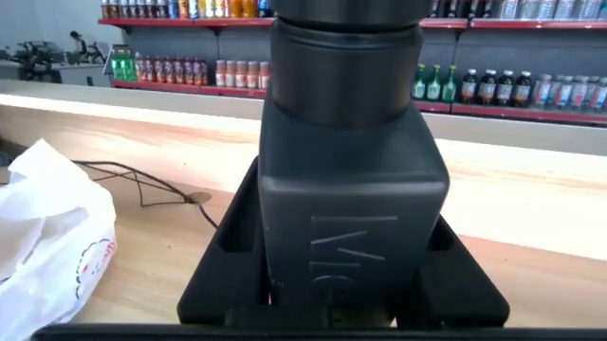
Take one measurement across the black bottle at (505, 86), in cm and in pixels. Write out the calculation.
Actual size ~ 16.7 cm
Endpoints: (502, 105), (508, 70)
Size in the image = sqrt((508 - 502)**2 + (105 - 70)**2) = 36 px
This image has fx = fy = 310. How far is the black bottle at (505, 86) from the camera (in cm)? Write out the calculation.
Depth = focal length * actual size / size in the image = 310 * 16.7 / 36 = 143.8 cm
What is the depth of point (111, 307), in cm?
31.2
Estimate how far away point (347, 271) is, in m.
0.072
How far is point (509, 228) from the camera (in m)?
0.399
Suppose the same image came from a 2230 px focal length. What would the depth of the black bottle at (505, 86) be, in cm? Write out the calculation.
Depth = focal length * actual size / size in the image = 2230 * 16.7 / 36 = 1034.5 cm
